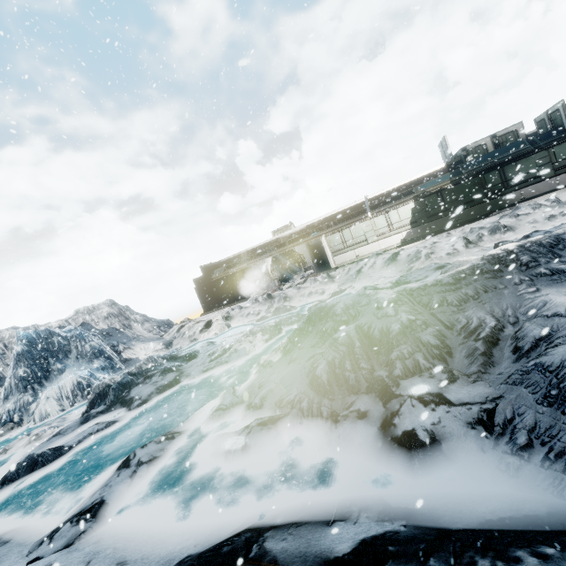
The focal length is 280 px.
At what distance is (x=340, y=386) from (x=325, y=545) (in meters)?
3.08

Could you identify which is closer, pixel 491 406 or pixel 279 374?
pixel 491 406

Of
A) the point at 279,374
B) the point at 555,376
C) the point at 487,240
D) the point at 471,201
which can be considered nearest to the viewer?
the point at 555,376

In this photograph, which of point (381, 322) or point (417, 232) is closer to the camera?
point (381, 322)

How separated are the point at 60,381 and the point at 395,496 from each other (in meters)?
20.7

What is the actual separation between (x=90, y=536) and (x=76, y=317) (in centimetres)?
2472

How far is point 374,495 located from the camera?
375 cm

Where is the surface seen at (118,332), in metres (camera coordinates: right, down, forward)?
(-14.01, 4.17, 24.05)

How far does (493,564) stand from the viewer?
2020 millimetres

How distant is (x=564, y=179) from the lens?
55.8 feet

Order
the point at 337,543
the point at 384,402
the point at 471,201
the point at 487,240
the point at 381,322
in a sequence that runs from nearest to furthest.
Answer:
1. the point at 337,543
2. the point at 384,402
3. the point at 381,322
4. the point at 487,240
5. the point at 471,201

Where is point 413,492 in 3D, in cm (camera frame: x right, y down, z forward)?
(167, 268, 362)

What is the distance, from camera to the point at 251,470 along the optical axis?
5172mm

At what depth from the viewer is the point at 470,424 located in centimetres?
394

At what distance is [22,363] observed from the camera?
714 inches

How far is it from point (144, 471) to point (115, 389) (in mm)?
7129

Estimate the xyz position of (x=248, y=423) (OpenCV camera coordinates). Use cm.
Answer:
(-80, 327, 661)

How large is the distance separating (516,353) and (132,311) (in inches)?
1118

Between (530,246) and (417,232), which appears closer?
(530,246)

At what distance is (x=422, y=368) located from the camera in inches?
203

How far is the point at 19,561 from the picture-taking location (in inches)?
183

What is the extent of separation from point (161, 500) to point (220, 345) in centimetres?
1050

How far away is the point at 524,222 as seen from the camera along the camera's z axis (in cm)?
1465
